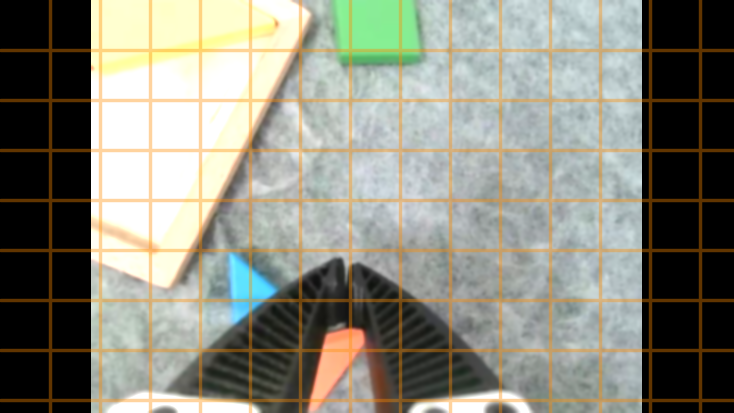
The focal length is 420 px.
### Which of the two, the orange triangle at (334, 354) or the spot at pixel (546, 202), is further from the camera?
spot at pixel (546, 202)

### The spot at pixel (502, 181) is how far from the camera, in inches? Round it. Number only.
8

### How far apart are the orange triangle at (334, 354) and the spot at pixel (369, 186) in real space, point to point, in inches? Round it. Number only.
3

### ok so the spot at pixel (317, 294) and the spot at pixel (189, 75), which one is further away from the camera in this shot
spot at pixel (189, 75)

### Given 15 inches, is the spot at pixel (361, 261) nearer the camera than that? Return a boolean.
True

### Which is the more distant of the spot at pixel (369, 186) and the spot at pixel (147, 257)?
spot at pixel (369, 186)

